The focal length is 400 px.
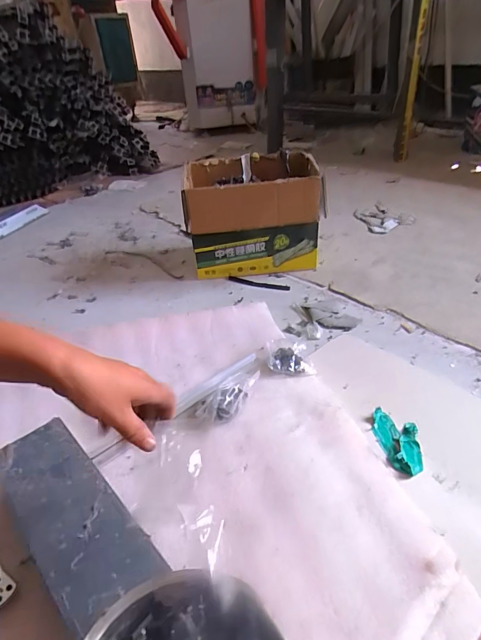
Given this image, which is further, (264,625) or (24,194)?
(24,194)

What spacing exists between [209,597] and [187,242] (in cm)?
103.5

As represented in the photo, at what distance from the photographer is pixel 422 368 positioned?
0.727m

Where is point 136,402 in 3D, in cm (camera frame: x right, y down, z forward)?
(-10.1, 8.0, 38.8)

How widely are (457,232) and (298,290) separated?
53.9 cm

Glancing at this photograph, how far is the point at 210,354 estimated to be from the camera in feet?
2.553

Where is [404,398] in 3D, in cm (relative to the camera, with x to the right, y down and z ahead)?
(27.0, 13.0, 65.9)

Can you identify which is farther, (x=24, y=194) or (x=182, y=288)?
(x=24, y=194)

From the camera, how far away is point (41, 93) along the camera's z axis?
1.512 m

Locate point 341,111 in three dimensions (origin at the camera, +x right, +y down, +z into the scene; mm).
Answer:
(521, -1077, 2056)

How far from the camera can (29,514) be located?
0.469 metres

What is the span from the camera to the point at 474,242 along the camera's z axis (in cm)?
109.0

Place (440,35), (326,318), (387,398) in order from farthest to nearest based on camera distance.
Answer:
(440,35) > (326,318) > (387,398)

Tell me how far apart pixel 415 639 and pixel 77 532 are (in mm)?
366

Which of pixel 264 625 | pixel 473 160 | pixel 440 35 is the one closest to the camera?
pixel 264 625

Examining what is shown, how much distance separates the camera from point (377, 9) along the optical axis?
218.1 cm

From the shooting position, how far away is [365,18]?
2.223m

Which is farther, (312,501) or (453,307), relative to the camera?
(453,307)

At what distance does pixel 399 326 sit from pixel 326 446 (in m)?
0.379

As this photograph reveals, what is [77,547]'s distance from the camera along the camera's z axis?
0.433 metres

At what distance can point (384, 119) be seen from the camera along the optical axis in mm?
2039

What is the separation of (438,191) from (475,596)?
4.437ft

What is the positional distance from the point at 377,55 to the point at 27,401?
105.27 inches
